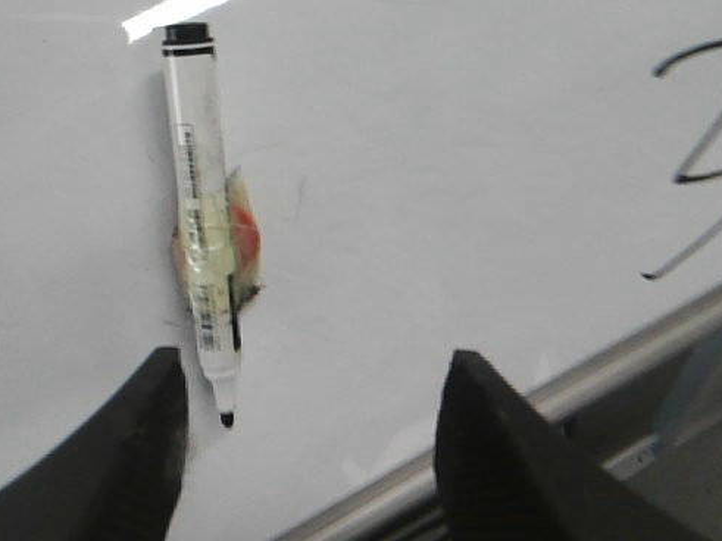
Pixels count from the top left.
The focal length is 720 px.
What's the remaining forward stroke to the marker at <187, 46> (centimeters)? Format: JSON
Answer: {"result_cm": 11.0}
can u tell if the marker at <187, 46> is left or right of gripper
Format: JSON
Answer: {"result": "left"}
